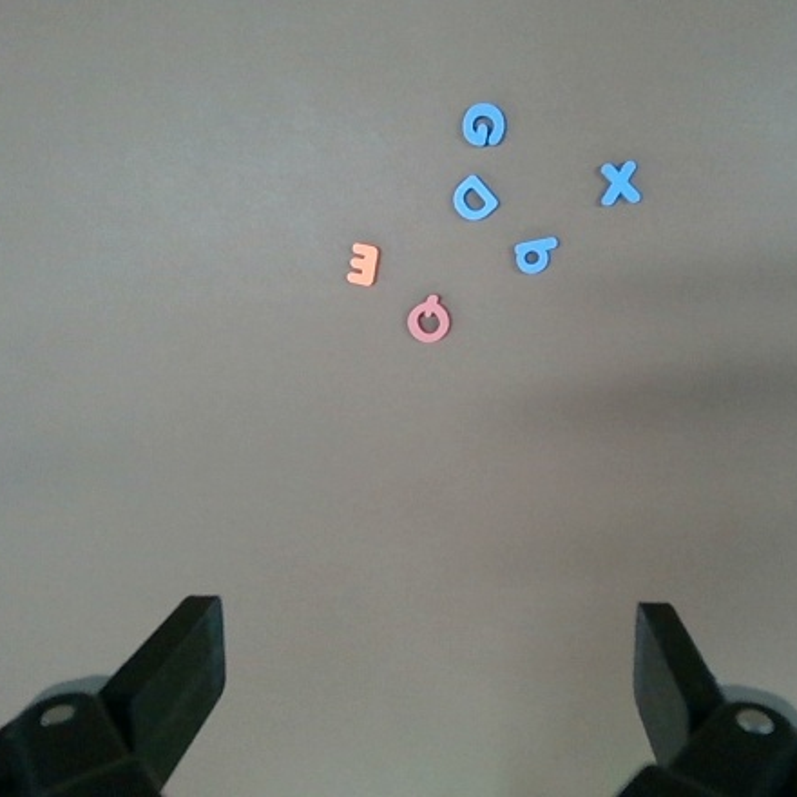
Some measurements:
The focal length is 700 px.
> Please tell me the depth of the blue group @ (460, 200) as seen from the camera.
55.0 cm
> To aim at the blue group @ (460, 200), must I shift up or down in what my camera sees?
up
